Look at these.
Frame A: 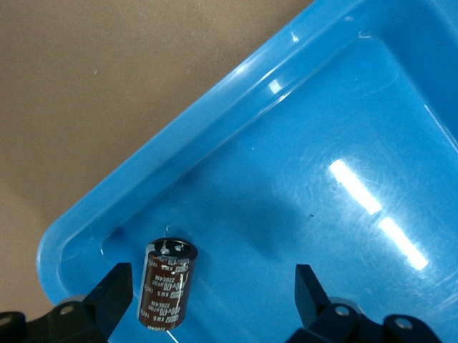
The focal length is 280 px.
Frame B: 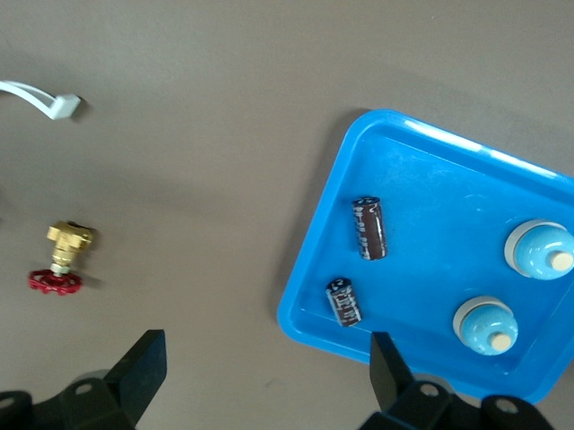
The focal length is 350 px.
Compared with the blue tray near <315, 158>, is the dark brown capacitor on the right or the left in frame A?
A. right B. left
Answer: B.
